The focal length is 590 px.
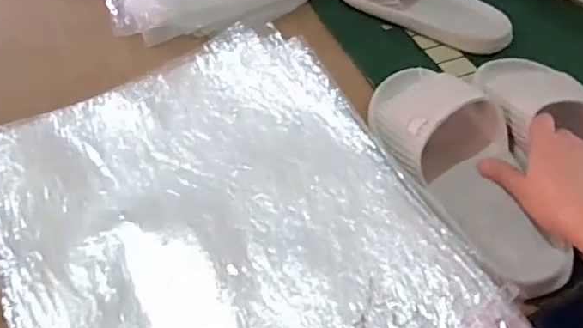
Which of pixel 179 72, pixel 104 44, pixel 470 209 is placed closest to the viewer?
pixel 470 209

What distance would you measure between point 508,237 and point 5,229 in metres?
0.428

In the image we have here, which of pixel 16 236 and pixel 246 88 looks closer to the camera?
pixel 16 236

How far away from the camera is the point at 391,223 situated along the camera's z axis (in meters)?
0.501

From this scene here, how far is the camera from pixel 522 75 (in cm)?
64.0

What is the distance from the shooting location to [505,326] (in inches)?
17.05

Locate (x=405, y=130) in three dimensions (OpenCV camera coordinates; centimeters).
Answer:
(11.3, -3.3, 58.3)

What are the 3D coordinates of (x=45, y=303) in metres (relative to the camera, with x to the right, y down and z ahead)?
(-0.187, 0.105, 0.472)

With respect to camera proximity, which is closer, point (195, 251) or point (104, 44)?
point (195, 251)

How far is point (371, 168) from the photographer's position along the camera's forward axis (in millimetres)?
541

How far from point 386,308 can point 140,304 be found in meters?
0.190

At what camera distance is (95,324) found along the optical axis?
18.42 inches

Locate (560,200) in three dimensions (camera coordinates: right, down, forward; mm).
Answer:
(219, 29, 484)

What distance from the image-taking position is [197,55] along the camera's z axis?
0.625m

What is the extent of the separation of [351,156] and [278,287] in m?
0.141

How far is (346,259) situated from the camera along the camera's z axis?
0.487m

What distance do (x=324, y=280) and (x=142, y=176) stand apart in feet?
0.633

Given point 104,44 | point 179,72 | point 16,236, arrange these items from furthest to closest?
point 104,44 > point 179,72 > point 16,236

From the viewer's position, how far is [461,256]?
0.470 meters

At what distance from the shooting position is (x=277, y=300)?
47.4cm

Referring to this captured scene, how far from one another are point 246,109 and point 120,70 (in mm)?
254

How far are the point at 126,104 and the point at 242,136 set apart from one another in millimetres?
121
